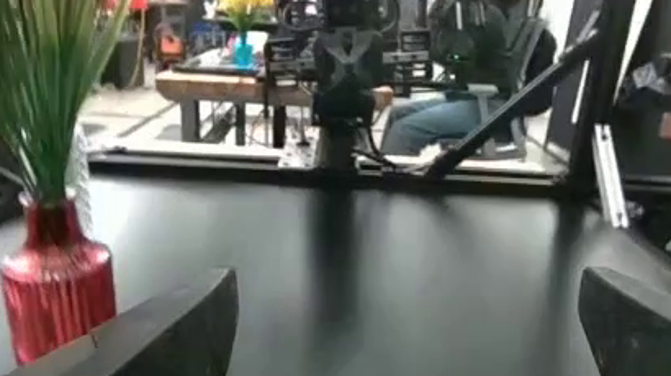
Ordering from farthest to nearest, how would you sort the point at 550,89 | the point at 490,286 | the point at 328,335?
the point at 550,89 > the point at 490,286 > the point at 328,335

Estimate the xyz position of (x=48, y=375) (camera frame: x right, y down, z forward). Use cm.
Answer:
(-3.4, 2.2, 6.4)

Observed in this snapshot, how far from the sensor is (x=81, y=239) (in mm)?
324

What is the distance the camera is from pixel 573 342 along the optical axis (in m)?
0.405

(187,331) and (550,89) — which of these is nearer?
(187,331)

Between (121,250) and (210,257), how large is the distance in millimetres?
90

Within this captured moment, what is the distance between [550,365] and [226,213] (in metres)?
0.408

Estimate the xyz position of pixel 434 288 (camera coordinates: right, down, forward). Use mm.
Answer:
(91, 92, 479)

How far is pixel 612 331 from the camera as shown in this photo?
9.1 centimetres

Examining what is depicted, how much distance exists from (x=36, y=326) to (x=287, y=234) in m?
0.307

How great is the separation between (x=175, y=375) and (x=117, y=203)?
63.6cm

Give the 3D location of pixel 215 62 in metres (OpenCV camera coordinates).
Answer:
(-0.514, -0.538, 2.331)

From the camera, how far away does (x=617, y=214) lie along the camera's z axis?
2.169ft

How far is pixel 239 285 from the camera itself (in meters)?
0.477

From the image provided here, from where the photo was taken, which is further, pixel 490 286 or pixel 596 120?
pixel 596 120

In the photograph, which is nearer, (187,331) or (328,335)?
(187,331)

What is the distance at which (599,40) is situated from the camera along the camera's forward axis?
0.710 meters

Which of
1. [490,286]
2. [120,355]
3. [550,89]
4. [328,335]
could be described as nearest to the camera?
[120,355]

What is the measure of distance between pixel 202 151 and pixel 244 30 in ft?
5.676

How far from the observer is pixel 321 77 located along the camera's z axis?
580 millimetres

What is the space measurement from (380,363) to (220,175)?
1.581 ft

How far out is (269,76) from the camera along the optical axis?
1.968ft

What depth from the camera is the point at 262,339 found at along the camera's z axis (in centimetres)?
40.0
